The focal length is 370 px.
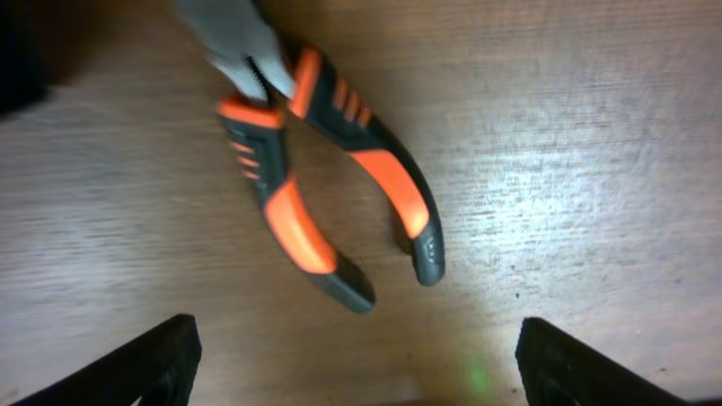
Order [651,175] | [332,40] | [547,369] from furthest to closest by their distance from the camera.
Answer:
[651,175], [332,40], [547,369]

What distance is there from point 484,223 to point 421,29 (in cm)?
7.7

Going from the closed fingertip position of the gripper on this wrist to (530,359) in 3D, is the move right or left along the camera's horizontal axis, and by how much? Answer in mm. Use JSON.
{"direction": "right", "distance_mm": 42}

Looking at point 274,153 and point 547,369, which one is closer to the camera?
point 547,369

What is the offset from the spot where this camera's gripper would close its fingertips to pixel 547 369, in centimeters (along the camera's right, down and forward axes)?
(4.2, 0.2, -1.5)

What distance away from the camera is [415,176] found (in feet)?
0.388

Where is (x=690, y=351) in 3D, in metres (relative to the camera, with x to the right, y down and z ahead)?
(0.179, 0.080, 0.195)

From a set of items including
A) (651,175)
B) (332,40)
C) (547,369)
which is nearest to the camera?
(547,369)

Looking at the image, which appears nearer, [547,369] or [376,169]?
[547,369]

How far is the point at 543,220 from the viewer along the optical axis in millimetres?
146

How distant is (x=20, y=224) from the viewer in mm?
134

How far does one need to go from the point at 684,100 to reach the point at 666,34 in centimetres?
2.6

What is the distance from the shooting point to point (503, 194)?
5.48 inches

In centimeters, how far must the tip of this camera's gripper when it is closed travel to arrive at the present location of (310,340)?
8.7

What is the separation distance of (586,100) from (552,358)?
8.9cm

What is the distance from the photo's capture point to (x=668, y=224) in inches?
5.95

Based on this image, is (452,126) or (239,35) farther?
(452,126)

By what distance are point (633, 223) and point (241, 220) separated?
158 mm

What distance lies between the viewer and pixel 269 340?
0.172m

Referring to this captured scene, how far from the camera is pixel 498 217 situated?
144 millimetres

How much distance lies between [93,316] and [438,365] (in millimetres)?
164

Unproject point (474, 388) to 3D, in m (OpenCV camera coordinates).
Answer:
(0.064, 0.103, 0.200)

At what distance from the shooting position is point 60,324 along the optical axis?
0.524 feet

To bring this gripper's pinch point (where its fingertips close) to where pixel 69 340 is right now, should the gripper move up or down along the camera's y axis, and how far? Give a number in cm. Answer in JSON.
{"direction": "down", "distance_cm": 2.8}

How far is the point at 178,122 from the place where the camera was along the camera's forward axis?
119 mm

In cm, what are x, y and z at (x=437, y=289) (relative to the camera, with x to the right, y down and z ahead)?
(3.5, 3.9, 16.1)

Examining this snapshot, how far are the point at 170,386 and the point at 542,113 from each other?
0.134 meters
